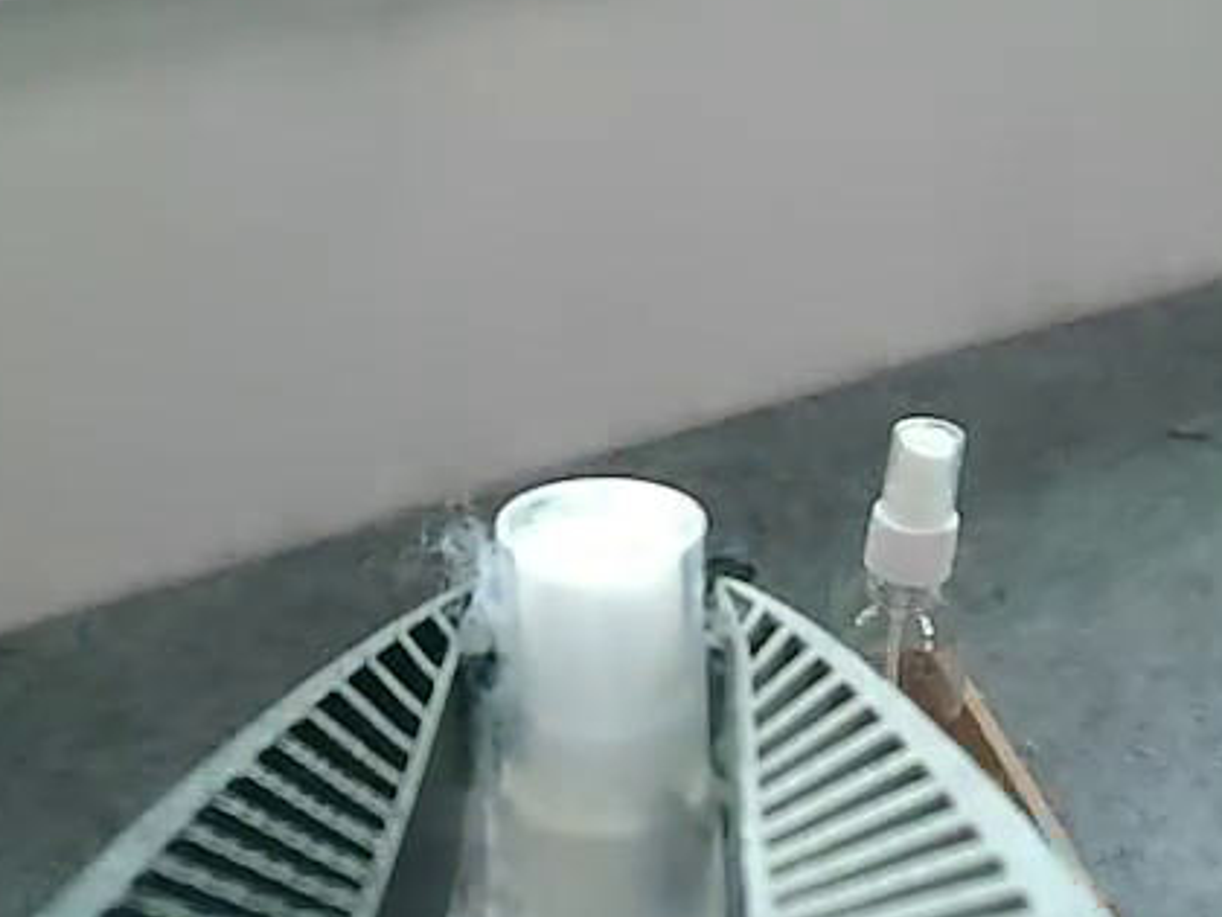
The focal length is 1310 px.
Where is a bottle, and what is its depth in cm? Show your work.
Position in the image: (906, 638)
Edge pixels: (865, 572), (949, 572)
Span in pixels = 949 - 865 = 84 px
Actual span ≈ 2.2 cm
Depth = focal length × actual span / span in pixels = 1310 × 2.2 / 84 = 34.3 cm
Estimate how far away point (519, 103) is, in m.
0.48
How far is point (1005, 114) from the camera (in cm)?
57.0
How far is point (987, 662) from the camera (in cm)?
47.2
